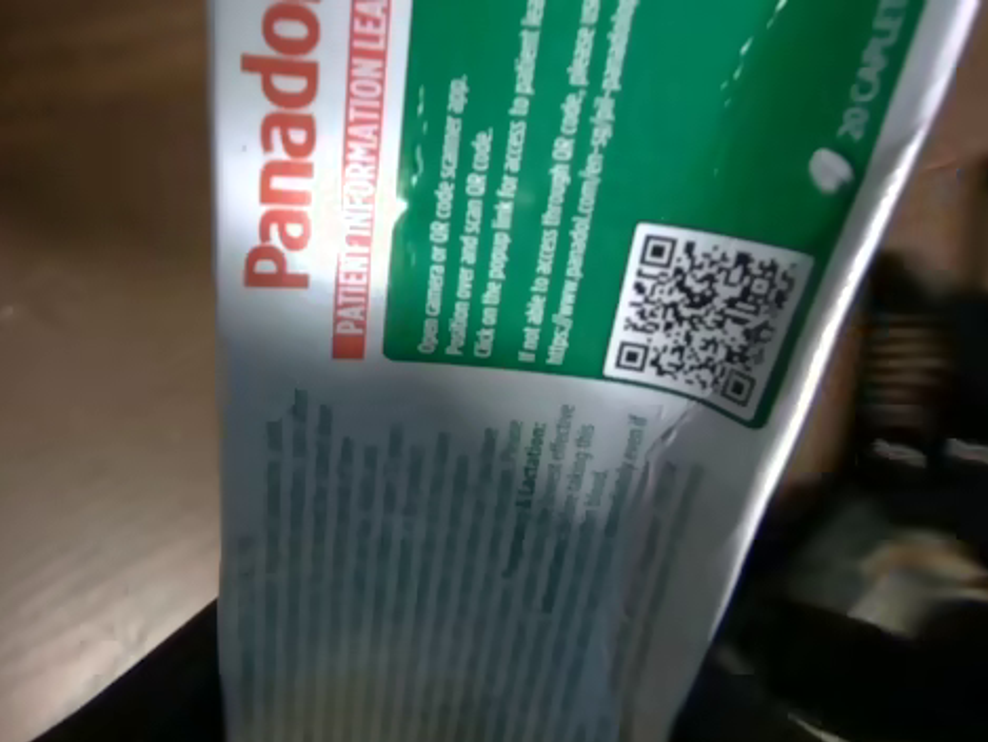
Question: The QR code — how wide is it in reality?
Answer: 1.3 cm.

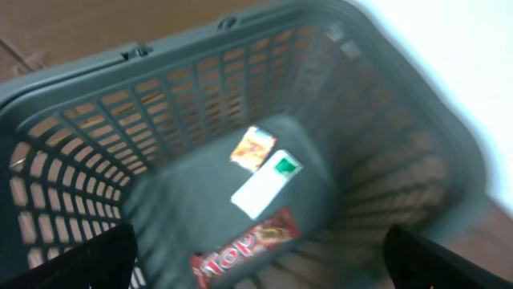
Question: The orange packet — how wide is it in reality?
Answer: 5.4 cm.

